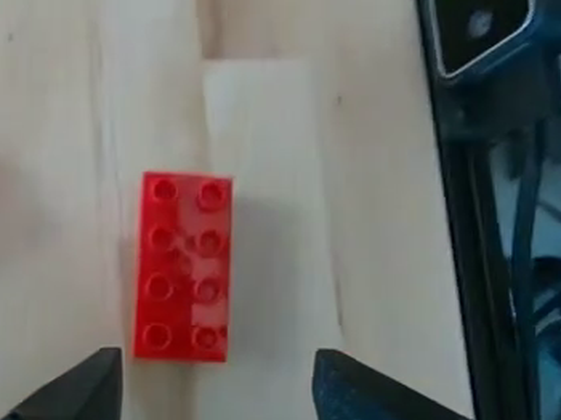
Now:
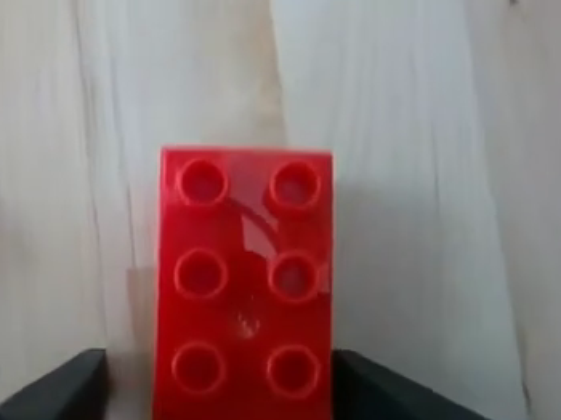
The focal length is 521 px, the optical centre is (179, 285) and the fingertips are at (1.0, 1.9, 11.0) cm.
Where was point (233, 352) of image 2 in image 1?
[177, 280]
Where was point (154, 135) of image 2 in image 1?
[135, 161]
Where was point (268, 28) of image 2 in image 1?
[202, 102]
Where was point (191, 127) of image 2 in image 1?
[156, 158]
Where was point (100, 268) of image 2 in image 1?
[100, 236]
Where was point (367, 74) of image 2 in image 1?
[258, 134]
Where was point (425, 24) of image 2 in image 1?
[291, 108]
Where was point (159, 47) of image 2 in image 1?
[139, 111]
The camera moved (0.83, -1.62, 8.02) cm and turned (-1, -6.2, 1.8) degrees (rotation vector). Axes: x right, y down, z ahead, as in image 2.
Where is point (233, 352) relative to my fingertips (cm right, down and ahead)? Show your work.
In image 1: (177, 280)
Lens distortion: small
Without the rotation = (177, 280) rotated by (1, 6.2, -1.8) degrees = (233, 270)
Parallax in y = 270 - 352 = -82 px
Pixels from centre = 270 - 285 = -15 px
Depth = (focal length · move down - pixels from centre · move ahead) / parallax = (521 · (-1.62) - (-15) · 8.02) / (-82) = (-844.02 - (-120.3)) / (-82) = -723.72 / (-82) = 8.8 cm
Right of the camera = (x - centre x) · depth / focal length = (233 - 179) · 8.8 / 521 = 0.9 cm
Down from the camera = (y - centre y) · depth / focal length = (352 - 285) · 8.8 / 521 = 1.1 cm
Offset = (right, down, depth) - fingertips = (0.9, 1.1, 8.8) - (1.0, 1.9, 11.0) = (-0.1, -0.8, -2.2) cm
Between the fingers? maybe
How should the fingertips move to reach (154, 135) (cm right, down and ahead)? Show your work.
In image 1: (135, 161)
Lens distortion: small
Without the rotation = (135, 161) rotated by (1, 6.2, -1.8) degrees = (187, 152)
Parallax in x = 187 - 154 = 33 px
Pixels from centre = 187 - 179 = 8 px
Depth = (focal length · move right - pixels from centre · move ahead) / parallax = (521 · 0.83 - 8 · 8.02) / 33 = (432.43 - 64.16) / 33 = 368.27 / 33 = 11.2 cm
Right of the camera = (x - centre x) · depth / focal length = (154 - 179) · 11.2 / 521 = -0.5 cm
Down from the camera = (y - centre y) · depth / focal length = (135 - 285) · 11.2 / 521 = -3.2 cm
Offset = (right, down, depth) - fingertips = (-0.5, -3.2, 11.2) - (1.0, 1.9, 11.0) = (-1.5, -5.1, 0.2) cm
Between the fingers? no
